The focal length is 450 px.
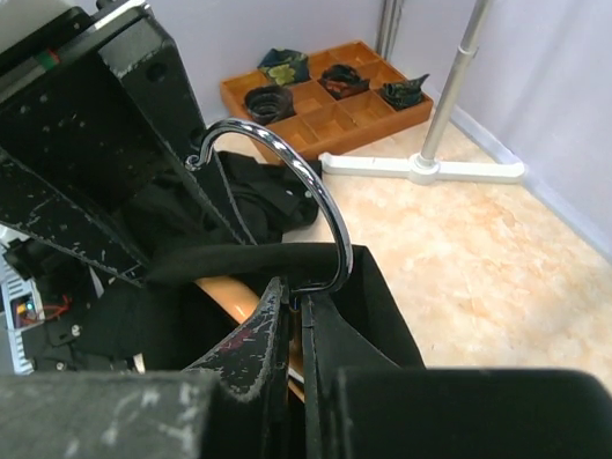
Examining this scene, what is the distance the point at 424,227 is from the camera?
2.461 feet

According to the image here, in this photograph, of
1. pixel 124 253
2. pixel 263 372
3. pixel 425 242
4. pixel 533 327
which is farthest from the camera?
pixel 425 242

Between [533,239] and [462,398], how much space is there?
2.607 ft

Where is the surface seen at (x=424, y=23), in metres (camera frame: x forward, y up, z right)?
(0.937, 0.433, 0.248)

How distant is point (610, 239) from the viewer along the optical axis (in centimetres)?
73.6

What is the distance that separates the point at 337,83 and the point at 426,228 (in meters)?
0.34

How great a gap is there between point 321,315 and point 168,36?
10.1 cm

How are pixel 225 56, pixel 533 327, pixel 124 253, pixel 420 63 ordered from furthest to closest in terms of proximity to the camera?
pixel 420 63
pixel 225 56
pixel 533 327
pixel 124 253

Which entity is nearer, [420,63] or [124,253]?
[124,253]

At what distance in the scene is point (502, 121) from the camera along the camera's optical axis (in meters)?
0.86

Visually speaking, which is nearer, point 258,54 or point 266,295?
point 266,295

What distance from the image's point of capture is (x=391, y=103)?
2.877ft

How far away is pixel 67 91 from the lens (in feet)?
0.47

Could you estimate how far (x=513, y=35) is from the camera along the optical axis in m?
0.77

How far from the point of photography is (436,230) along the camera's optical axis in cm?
74.6

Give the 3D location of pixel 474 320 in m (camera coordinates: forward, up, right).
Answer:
(0.647, -0.131, 0.242)

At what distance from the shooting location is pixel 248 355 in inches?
3.27

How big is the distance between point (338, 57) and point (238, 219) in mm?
895

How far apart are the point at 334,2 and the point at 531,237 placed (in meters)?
0.60

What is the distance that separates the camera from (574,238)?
2.437 feet

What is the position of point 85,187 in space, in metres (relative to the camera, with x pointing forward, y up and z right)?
(0.189, 0.017, -0.092)

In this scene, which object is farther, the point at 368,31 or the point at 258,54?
the point at 368,31

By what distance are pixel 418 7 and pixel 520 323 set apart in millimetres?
671
